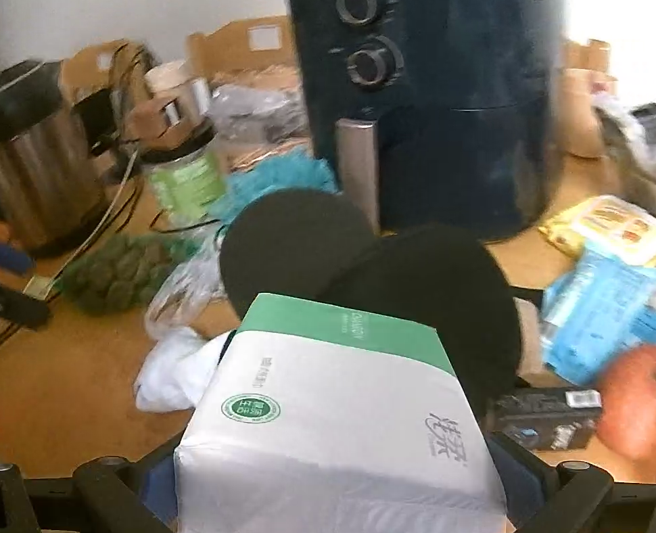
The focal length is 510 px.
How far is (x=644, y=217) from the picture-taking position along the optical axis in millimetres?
392

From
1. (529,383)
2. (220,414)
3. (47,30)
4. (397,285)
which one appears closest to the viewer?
(220,414)

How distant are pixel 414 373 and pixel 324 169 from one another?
339 millimetres

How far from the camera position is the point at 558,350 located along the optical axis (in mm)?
340

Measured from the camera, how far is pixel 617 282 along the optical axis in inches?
13.77

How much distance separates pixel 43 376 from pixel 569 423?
0.461 meters

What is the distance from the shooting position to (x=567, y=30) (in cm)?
57.8

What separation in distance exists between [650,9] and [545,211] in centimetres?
33.9

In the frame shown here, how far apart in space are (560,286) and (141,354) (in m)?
0.372

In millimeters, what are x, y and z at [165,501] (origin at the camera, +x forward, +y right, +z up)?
(101, -37, -52)

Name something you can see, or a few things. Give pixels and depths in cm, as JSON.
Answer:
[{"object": "black round cushions", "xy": [419, 291], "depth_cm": 28.7}, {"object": "table", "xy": [66, 386], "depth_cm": 42.5}, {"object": "dark blue air fryer", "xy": [432, 95], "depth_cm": 37.9}, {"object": "tissue pack", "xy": [337, 422], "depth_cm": 12.3}]

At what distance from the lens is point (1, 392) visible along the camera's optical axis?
43.4 centimetres

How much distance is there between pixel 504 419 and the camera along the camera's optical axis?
0.914 ft

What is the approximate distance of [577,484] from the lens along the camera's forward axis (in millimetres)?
85

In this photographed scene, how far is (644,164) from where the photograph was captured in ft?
1.157

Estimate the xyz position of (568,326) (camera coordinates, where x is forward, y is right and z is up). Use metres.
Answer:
(0.344, 0.177, -0.041)

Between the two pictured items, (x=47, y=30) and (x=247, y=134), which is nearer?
(x=247, y=134)

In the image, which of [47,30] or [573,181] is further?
[47,30]
